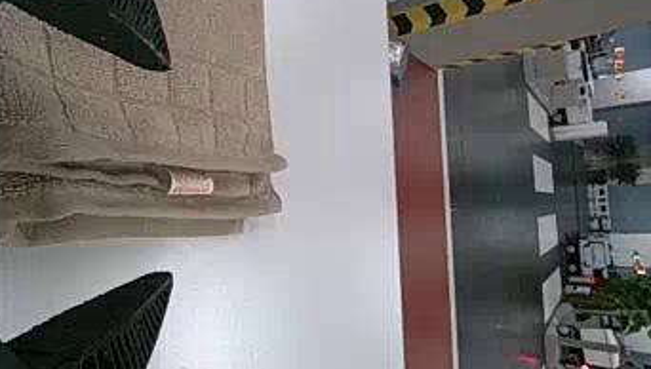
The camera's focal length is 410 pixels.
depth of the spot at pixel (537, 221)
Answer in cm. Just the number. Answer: 581
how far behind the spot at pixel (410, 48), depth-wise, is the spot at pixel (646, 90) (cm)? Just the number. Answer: 787
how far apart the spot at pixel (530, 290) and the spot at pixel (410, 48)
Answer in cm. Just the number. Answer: 388
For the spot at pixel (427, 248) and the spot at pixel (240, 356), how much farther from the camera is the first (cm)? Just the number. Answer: 252
